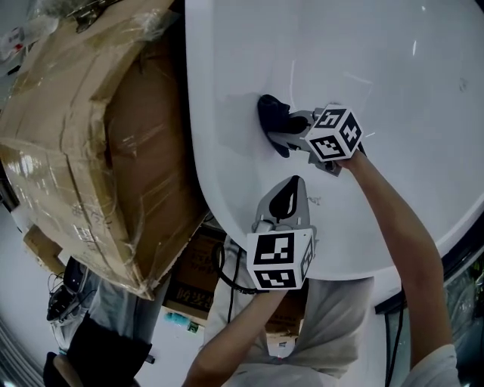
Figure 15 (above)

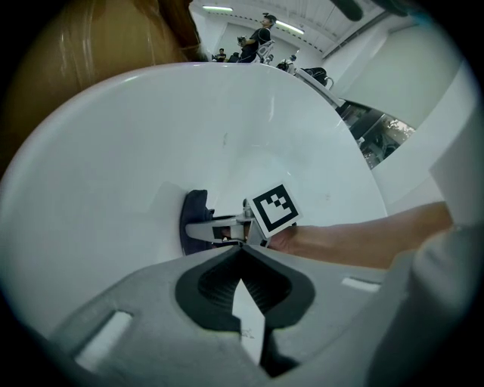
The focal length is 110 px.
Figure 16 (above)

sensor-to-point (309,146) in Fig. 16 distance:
70 cm
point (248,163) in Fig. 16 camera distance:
70 cm
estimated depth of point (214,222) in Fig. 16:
18 cm
